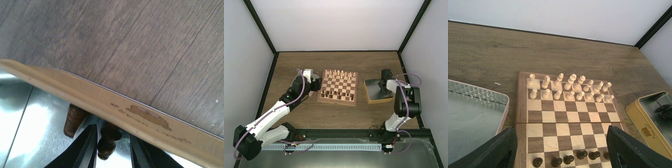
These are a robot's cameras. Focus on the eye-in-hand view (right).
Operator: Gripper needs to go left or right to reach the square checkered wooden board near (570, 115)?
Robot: right
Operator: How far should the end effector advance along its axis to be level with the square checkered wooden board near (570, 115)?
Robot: It's 7.8in.
